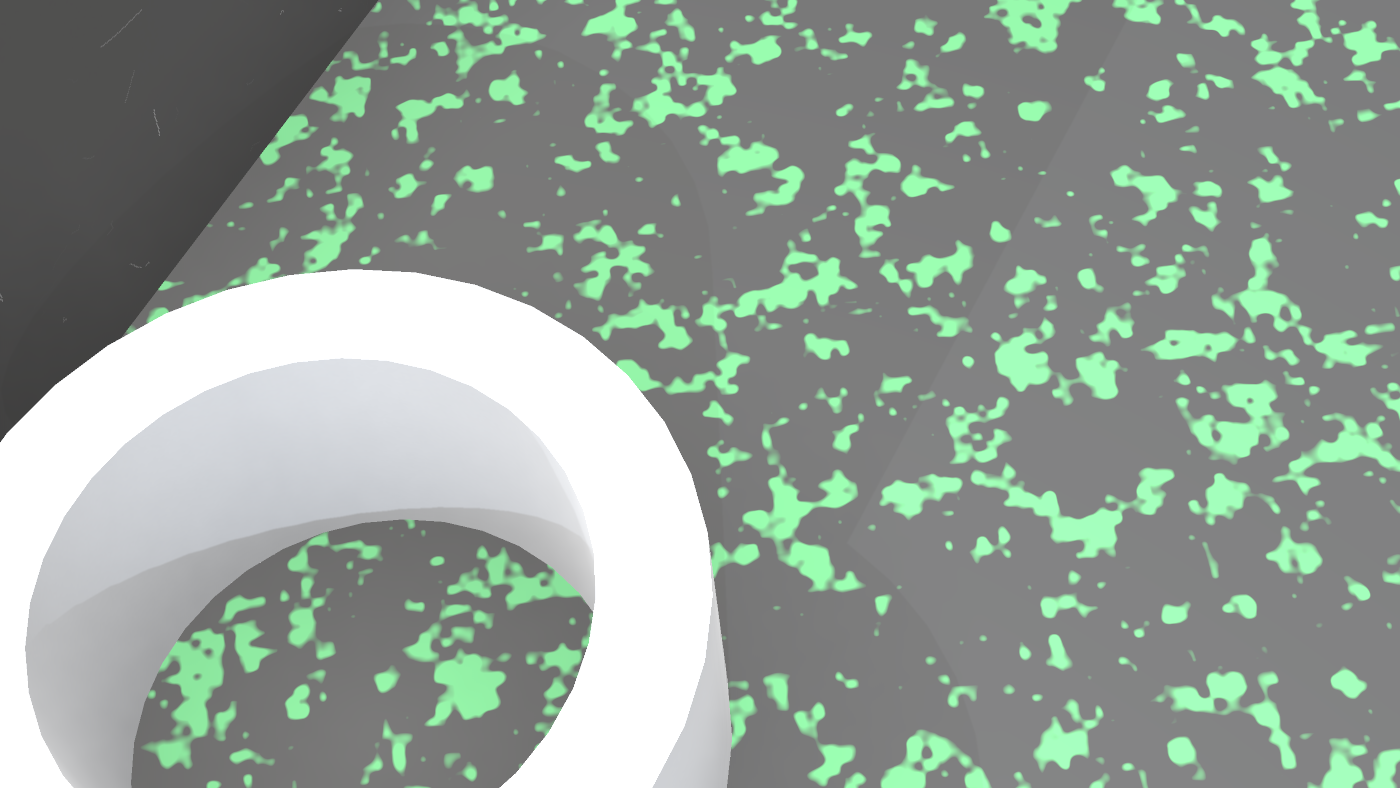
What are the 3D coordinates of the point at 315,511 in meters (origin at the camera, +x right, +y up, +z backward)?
(-0.061, -0.019, -0.338)

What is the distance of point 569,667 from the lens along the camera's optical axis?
12.94 inches

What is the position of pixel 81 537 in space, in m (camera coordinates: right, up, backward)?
(-0.086, -0.020, -0.299)

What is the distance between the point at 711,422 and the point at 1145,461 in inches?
2.75

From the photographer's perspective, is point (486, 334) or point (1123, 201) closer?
point (486, 334)

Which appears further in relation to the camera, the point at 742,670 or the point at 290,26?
the point at 290,26

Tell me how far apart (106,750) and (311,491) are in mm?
50

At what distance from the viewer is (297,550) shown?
34.3cm

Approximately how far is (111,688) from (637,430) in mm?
90

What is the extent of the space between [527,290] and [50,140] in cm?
8.2

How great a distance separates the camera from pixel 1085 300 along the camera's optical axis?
0.36m

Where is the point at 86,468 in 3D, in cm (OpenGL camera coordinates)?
(-8.5, -1.0, -29.7)

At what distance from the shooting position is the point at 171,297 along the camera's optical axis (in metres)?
0.37

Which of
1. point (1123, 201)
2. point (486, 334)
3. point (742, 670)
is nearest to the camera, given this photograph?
point (486, 334)

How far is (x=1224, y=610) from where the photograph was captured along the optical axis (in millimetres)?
327

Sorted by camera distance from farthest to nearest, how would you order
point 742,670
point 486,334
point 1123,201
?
point 1123,201, point 742,670, point 486,334

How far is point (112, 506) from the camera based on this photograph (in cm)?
30.3

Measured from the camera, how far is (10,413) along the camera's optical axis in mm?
346

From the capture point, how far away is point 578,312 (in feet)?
1.19

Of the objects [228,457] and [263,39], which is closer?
[228,457]

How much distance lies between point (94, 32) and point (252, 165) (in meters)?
0.06

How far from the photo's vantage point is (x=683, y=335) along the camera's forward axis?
359mm
